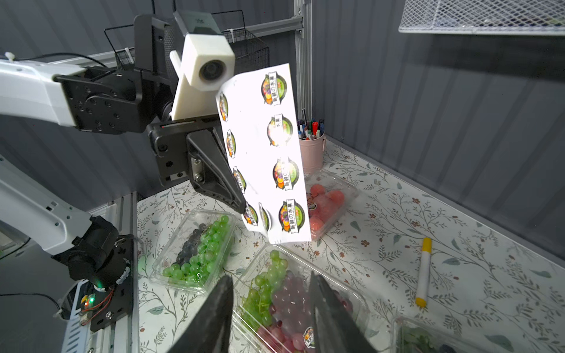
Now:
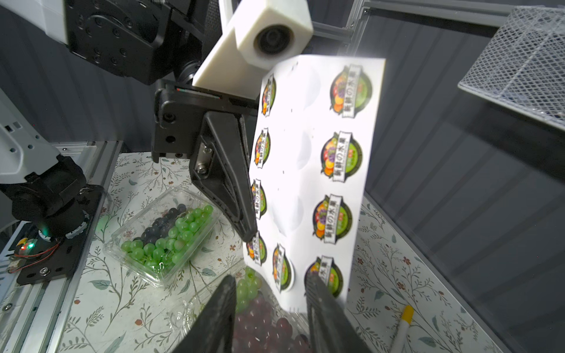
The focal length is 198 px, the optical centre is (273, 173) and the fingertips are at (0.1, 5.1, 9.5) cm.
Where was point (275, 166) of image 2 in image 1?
[242, 151]
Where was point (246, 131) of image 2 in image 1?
[219, 137]
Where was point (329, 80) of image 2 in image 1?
[258, 85]
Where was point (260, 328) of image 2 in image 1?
[296, 296]
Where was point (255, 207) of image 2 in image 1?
[240, 186]
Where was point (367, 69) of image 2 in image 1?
[279, 72]
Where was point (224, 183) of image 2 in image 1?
[218, 182]
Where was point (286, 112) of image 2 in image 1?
[238, 114]
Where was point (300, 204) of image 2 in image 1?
[264, 169]
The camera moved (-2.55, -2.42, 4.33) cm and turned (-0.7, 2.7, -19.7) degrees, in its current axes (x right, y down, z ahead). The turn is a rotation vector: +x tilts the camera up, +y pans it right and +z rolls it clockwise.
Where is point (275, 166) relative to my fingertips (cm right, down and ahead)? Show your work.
Match in image 1: (242, 151)
Lens distortion: small
Corrected for the turn = (242, 151) rotated by (0.7, -2.7, 19.7) degrees = (242, 138)
Disparity in x = 242 - 275 = -33 px
Pixels from centre = 242 - 273 = -31 px
Depth = (focal length * move right - pixels from centre * move ahead) / disparity = (198 * (-2.55) - (-31) * 4.33) / (-33) = (-504.9 - (-134.23)) / (-33) = -370.67 / (-33) = 11.2 cm
Right of the camera = (x - centre x) * depth / focal length = (275 - 273) * 11.2 / 198 = 0.1 cm
Down from the camera = (y - centre y) * depth / focal length = (166 - 173) * 11.2 / 198 = -0.4 cm
From the fingertips = (right, down, depth) - fingertips = (0.1, -0.4, 11.2) - (0.1, 5.1, 9.5) = (0.0, -5.5, 1.7) cm
Between the fingers? no
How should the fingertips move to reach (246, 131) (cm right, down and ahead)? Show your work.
Match in image 1: (219, 137)
Lens distortion: small, but non-square pixels can throw off triangulation
Estimated depth ≈ 13.7 cm
Right of the camera ≈ -1.9 cm
Down from the camera ≈ -2.7 cm
From the fingertips = (right, down, depth) - fingertips = (-1.9, -2.7, 13.7) - (0.1, 5.1, 9.5) = (-2.0, -7.8, 4.2) cm
Between the fingers? no
